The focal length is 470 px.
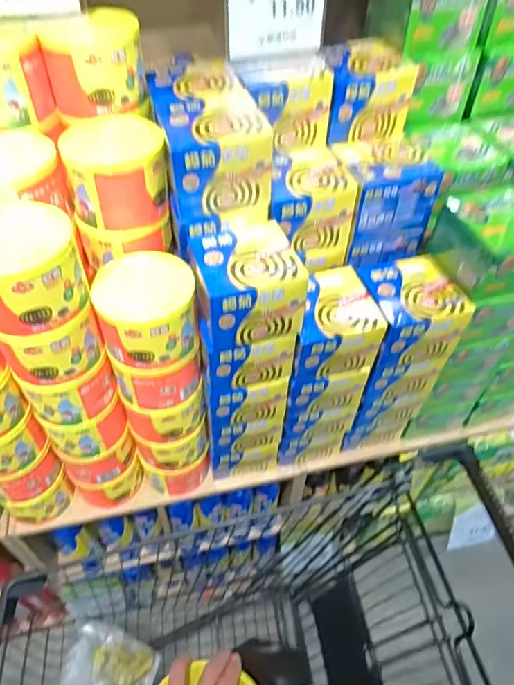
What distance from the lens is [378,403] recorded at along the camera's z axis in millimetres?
923

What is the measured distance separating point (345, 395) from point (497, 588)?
1.037 meters

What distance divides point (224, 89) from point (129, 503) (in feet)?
2.621

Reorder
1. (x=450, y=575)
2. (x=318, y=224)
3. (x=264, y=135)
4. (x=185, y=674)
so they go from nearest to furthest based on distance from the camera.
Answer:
(x=185, y=674), (x=264, y=135), (x=318, y=224), (x=450, y=575)

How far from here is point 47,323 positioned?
562 millimetres

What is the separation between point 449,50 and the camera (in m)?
0.829

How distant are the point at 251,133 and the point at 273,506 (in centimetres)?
84.1

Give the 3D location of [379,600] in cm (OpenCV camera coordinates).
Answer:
(21.9, 47.2, 88.0)

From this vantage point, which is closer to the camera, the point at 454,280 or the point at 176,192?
the point at 176,192

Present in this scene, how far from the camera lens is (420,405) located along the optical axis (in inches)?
39.15

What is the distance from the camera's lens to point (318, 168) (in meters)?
0.763

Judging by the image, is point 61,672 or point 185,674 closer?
point 185,674

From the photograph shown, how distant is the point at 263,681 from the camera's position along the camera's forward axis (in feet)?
1.651

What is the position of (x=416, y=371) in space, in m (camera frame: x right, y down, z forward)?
(0.274, 0.052, 0.858)

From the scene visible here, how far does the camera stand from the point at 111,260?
690 mm

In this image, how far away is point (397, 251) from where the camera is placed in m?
0.856

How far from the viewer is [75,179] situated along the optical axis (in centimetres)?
61.7

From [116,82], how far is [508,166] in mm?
639

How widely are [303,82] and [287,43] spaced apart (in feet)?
0.230

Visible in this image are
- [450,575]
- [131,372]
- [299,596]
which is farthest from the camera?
[450,575]

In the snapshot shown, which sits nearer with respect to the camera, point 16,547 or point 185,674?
point 185,674

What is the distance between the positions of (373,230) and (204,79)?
356mm

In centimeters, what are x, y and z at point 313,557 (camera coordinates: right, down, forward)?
(12.5, 49.2, 108.6)
